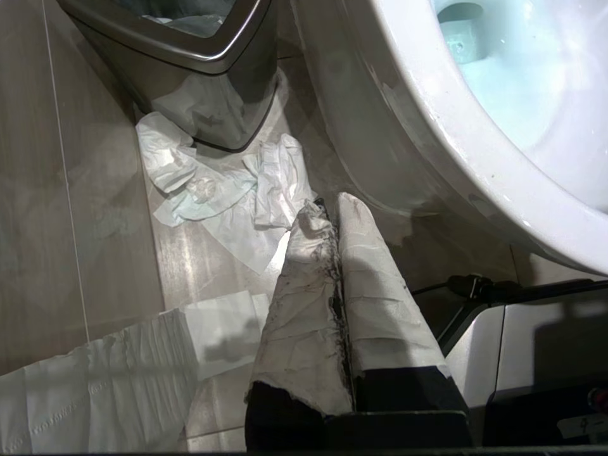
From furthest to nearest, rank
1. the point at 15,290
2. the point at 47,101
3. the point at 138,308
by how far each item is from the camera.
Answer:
the point at 138,308
the point at 47,101
the point at 15,290

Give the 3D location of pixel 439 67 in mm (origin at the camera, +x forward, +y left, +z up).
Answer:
(328, -107, 127)

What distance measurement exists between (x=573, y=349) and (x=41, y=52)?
2.174 feet

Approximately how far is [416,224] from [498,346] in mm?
319

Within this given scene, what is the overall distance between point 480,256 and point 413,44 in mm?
505

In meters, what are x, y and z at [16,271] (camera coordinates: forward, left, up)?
(0.319, 0.231, -0.035)

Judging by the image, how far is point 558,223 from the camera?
30.0 centimetres

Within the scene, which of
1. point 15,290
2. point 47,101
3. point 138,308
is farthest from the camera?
point 138,308

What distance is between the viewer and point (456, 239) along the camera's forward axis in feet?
2.428

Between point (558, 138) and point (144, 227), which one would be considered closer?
point (558, 138)

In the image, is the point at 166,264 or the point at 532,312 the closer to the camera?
the point at 532,312

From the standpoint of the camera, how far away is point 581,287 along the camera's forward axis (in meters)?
0.471

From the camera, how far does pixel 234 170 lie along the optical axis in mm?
709

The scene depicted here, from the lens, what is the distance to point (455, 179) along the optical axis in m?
0.324

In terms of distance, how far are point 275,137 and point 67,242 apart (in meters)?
0.413

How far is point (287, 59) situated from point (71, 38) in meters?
0.381

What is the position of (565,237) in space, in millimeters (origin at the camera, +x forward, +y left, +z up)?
(298, -189, -7)

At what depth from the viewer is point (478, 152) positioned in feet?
1.018

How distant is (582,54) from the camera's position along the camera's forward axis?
1.581 feet

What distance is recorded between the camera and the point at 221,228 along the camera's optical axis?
693mm

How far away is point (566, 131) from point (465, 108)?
22.6cm

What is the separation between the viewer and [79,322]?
39.9 centimetres
